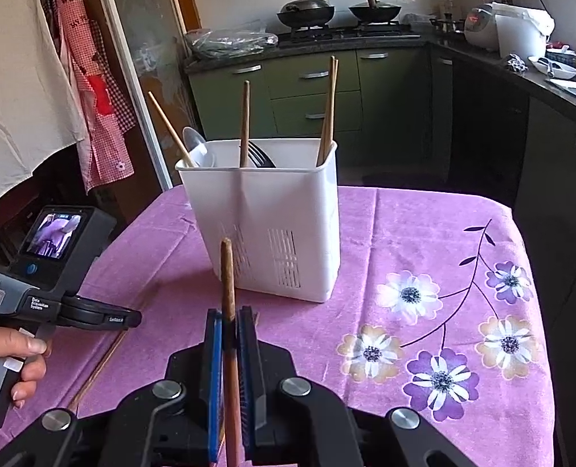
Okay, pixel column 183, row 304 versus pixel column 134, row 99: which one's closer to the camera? Pixel column 183, row 304.
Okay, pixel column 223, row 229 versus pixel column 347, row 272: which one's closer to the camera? Pixel column 223, row 229.
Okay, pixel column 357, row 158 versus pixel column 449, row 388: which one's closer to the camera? Pixel column 449, row 388.
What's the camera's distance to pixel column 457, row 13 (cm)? Roughly 170.1 cm.
